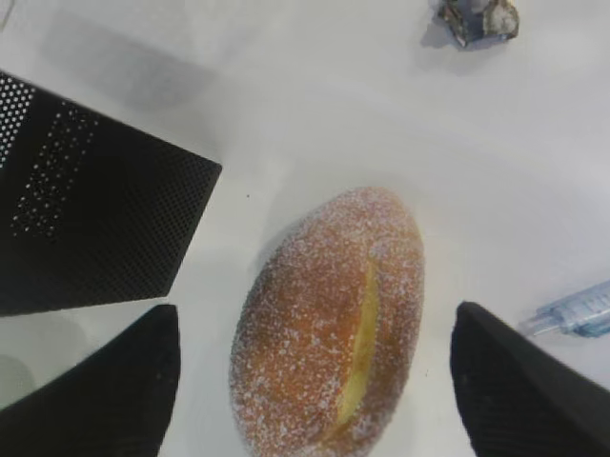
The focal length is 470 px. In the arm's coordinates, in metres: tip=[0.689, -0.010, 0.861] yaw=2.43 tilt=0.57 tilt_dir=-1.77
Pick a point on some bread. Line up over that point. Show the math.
Bread: pixel (328, 323)
Going straight down, the gripper lands at: (339, 324)
Offset right in the image ≈ -0.003 m
Offset up in the image ≈ 0.001 m
Image right, in the arm's axes = (cos(yaw), sin(yaw)) = (cos(2.43), sin(2.43)) = (-0.757, 0.653)
Image up, in the arm's axes = (-sin(yaw), cos(yaw)) = (-0.653, -0.757)
Move = offset right × image right + offset up × image up = -0.003 × (-0.757, 0.653) + 0.001 × (-0.653, -0.757) = (0.002, -0.003) m
Target = tip + move = (0.689, -0.010) + (0.002, -0.003) = (0.691, -0.013) m
Length of the move = √(0.002² + (-0.003)²) = 0.004 m
Lined up already (within 0.02 m)? 0.004 < 0.02, so yes
